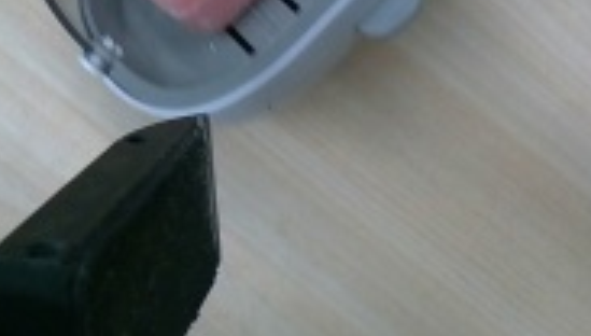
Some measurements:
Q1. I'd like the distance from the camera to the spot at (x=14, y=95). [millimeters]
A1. approx. 249 mm

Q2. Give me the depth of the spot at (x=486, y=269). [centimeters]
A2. approx. 22.6 cm

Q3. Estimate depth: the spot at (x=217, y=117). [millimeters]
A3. approx. 193 mm

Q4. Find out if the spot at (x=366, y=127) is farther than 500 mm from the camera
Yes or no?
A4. no

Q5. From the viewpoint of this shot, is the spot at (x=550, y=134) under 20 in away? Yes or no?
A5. yes

